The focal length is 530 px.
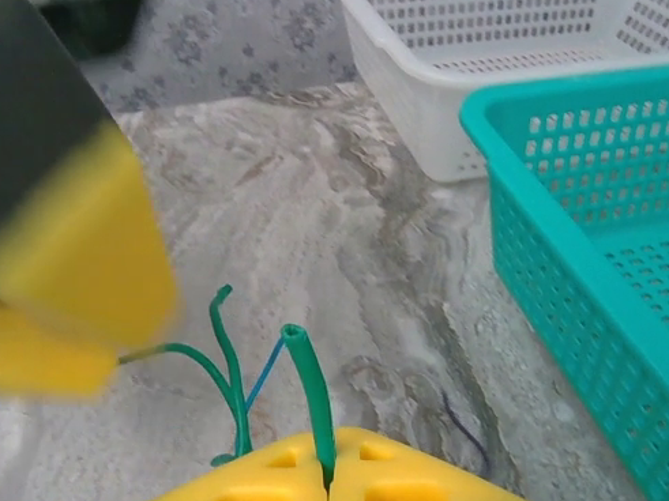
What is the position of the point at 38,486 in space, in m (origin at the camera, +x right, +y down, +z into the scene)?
(-0.133, 0.106, 0.232)

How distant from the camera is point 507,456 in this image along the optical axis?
25.1cm

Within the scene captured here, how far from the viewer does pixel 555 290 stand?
0.251 meters

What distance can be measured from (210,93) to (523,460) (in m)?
0.448

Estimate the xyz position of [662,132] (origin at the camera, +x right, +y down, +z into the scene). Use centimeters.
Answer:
(19.9, -7.1, 32.5)

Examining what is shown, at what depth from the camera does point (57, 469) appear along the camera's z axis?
238mm

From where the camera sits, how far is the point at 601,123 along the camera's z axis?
0.310 m

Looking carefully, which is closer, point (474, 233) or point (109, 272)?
point (109, 272)

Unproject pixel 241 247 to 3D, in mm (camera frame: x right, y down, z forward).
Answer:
(-60, -2, 345)

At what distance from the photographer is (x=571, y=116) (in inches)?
11.89

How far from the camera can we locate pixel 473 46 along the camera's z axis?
0.541m

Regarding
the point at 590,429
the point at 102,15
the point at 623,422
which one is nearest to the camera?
the point at 102,15

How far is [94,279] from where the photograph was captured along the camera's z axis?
0.086 metres

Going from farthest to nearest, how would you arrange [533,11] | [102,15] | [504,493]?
[533,11], [102,15], [504,493]

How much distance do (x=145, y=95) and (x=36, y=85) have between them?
1.566 feet

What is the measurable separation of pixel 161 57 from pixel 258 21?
3.90 inches

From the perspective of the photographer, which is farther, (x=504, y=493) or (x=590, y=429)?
(x=590, y=429)

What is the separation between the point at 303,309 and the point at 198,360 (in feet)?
0.216

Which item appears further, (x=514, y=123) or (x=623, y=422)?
(x=514, y=123)

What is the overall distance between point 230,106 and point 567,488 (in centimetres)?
38.3

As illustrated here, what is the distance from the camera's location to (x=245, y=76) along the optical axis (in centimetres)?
54.4

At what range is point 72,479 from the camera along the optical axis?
235 millimetres

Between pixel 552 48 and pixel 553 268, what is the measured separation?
1.333 feet
